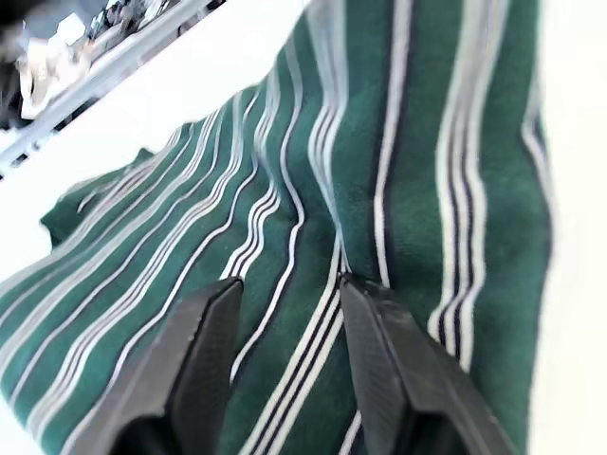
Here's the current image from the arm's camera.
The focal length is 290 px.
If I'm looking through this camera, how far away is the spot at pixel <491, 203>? roughly 3.5 inches
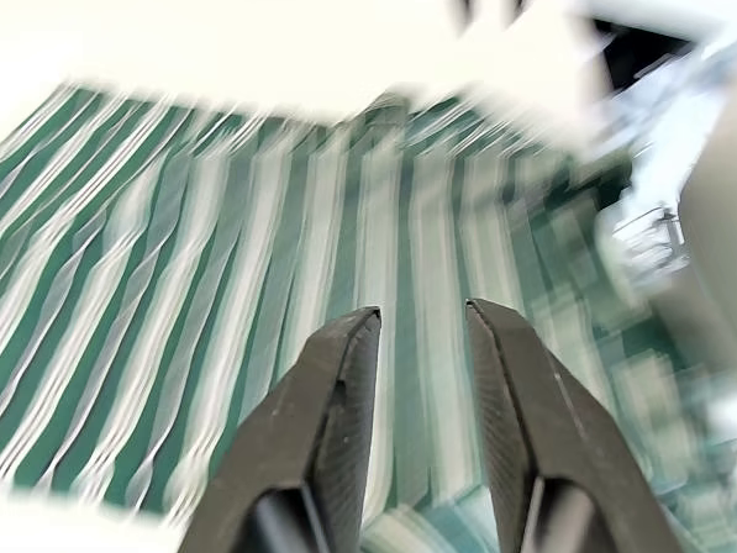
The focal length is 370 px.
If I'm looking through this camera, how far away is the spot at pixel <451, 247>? roughly 9.9 inches
